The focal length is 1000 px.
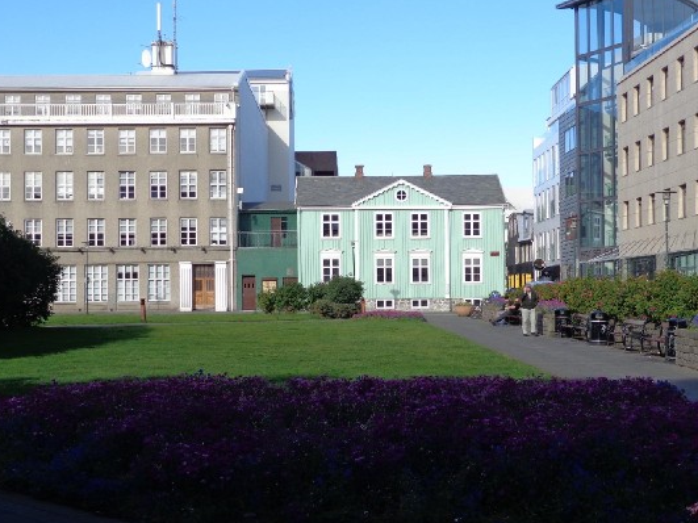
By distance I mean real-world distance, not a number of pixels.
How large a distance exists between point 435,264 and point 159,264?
2021cm

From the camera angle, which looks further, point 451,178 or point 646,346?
point 451,178

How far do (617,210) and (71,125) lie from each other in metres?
39.1

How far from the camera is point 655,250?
168 ft

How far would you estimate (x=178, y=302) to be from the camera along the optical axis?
7274 cm

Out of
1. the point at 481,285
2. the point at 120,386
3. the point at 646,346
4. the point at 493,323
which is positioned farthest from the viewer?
the point at 481,285

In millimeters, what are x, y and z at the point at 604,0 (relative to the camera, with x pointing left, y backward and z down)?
(-15687, -61420, -16045)

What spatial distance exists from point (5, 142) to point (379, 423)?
70864 mm

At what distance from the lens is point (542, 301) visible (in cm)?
3720

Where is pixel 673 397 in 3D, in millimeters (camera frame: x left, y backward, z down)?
(-3264, -9950, 1367)

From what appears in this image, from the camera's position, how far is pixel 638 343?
962 inches

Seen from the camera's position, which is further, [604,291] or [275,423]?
[604,291]

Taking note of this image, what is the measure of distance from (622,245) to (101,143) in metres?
38.3

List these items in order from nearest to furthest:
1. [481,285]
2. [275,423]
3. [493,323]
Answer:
[275,423] < [493,323] < [481,285]

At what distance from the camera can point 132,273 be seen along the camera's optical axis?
73452mm

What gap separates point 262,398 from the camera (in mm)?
9916

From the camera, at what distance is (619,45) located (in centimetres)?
6088

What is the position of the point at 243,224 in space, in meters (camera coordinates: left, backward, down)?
(7.85, -74.61, -2.79)

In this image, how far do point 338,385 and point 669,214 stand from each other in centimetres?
4211

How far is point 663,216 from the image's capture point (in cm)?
5058

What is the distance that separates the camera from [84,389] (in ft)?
34.8

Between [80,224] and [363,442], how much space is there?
2719 inches

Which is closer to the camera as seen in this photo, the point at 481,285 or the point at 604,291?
the point at 604,291
